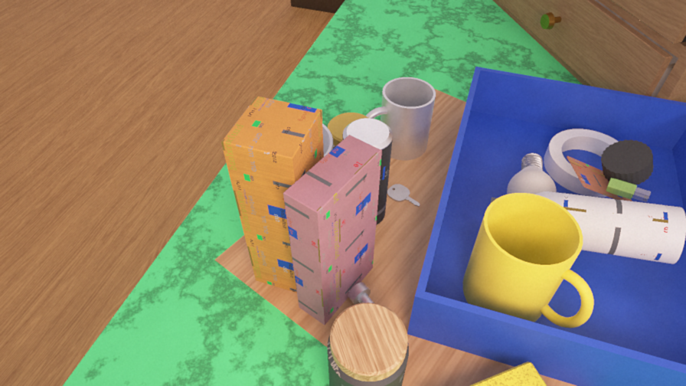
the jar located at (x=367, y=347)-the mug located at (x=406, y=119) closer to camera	jar
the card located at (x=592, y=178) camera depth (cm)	57
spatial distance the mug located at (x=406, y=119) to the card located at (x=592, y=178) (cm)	23
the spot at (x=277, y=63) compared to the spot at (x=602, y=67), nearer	spot at (x=602, y=67)
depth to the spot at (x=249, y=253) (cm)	50
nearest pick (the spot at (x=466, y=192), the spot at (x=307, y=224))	spot at (x=307, y=224)
